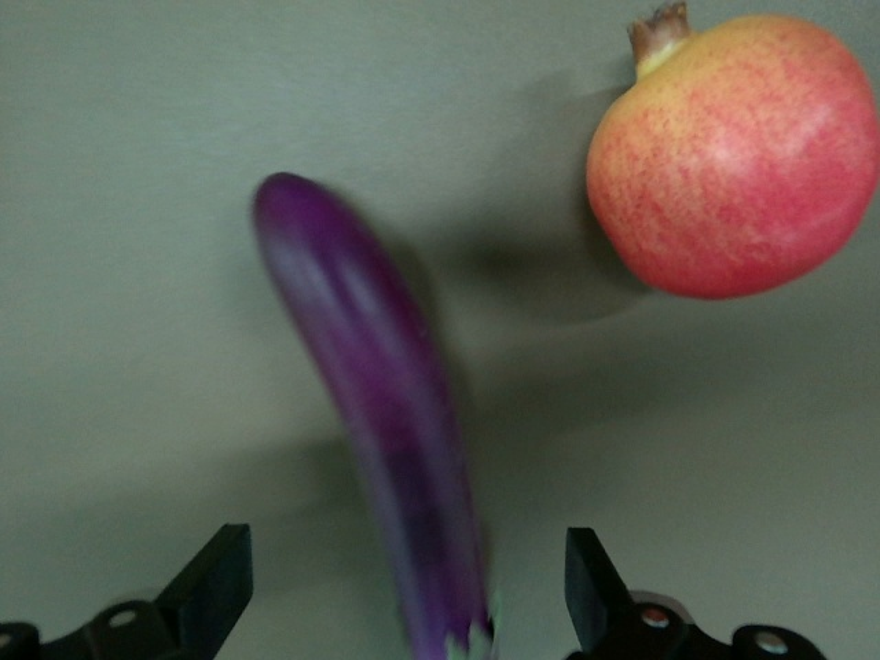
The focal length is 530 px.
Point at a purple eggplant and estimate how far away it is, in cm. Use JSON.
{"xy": [365, 330], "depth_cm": 17.2}
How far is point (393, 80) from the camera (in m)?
0.184
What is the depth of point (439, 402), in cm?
18.8
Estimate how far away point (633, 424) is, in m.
0.224
